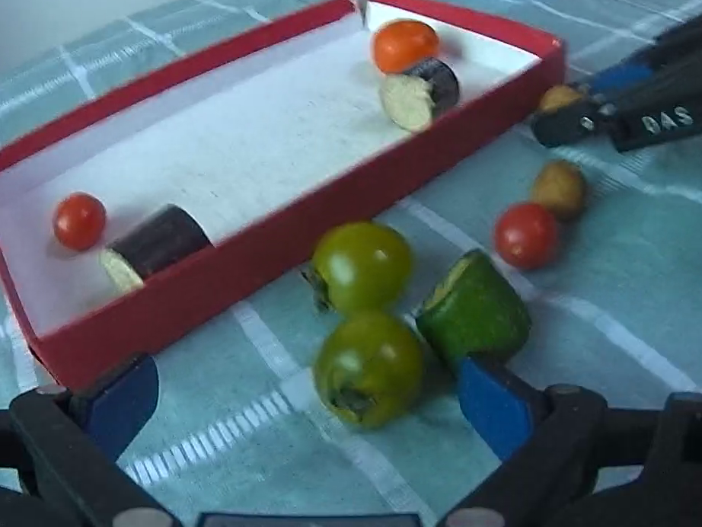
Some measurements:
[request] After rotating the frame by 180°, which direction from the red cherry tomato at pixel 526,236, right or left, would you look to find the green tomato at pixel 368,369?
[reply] right
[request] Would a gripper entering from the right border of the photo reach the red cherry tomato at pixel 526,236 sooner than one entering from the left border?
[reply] yes
